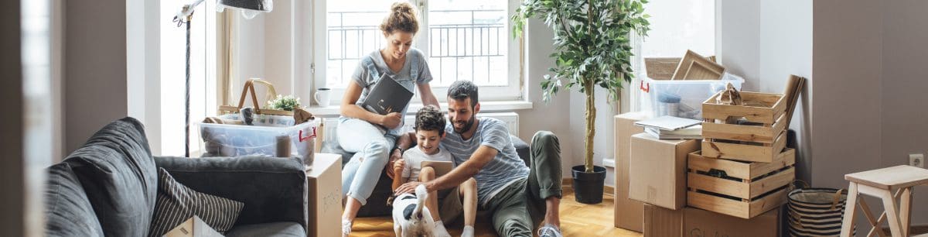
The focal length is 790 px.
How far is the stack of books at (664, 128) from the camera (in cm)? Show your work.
Opposite edges: (634, 125), (701, 125)
Actual span ≈ 28.7 cm
Apparent span = 701 - 634 = 67 px
Depth = focal length · actual span / apparent span = 790 · 28.7 / 67 = 338.4 cm
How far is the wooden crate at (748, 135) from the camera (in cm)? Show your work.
Opposite edges: (702, 127), (787, 127)
Actual span ≈ 33.9 cm
Apparent span = 787 - 702 = 85 px
Depth = focal length · actual span / apparent span = 790 · 33.9 / 85 = 315.1 cm
